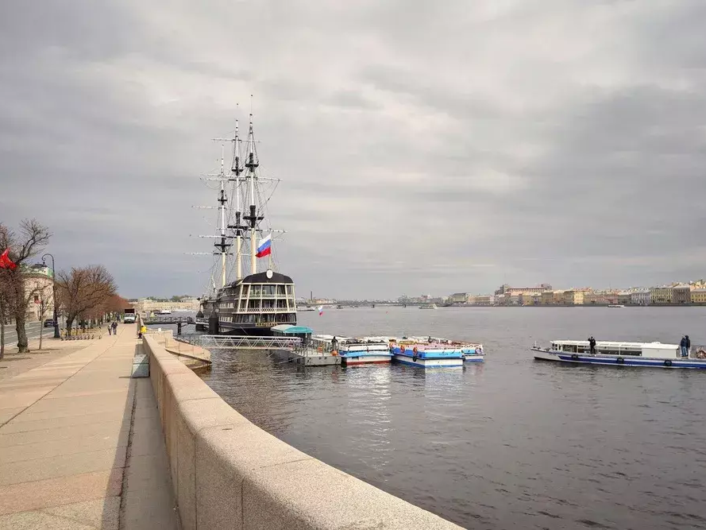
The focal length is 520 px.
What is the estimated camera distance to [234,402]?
3146 centimetres

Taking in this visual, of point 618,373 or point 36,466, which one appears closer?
point 36,466

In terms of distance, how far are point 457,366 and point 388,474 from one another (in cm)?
3337

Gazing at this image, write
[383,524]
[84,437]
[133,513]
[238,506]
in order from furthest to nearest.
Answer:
[84,437] → [133,513] → [238,506] → [383,524]

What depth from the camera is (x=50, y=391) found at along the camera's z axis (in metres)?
14.8

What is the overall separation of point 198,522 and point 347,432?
21706mm

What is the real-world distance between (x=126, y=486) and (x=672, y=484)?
18860mm

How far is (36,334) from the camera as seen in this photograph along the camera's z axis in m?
66.3

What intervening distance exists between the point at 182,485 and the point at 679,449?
2416 cm

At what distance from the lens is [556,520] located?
48.9 ft

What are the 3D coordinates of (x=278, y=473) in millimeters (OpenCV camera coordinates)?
(-429, 1204, 3022)

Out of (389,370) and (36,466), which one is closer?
(36,466)

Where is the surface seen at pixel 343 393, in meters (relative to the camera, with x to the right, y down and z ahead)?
(-0.65, 8.91, 36.23)

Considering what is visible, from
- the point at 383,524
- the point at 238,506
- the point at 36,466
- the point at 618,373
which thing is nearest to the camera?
the point at 383,524

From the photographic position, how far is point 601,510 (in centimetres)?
1575

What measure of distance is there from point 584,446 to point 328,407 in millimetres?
14321

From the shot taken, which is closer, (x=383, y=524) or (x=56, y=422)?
(x=383, y=524)

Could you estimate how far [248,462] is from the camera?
10.8ft

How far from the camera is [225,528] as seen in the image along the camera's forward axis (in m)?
3.31

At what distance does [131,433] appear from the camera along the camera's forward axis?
9.05 meters

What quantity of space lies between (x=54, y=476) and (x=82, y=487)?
2.47 feet

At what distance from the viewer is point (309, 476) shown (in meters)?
2.97

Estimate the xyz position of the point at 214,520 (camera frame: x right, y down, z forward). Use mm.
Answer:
(-928, 1722, 3538)
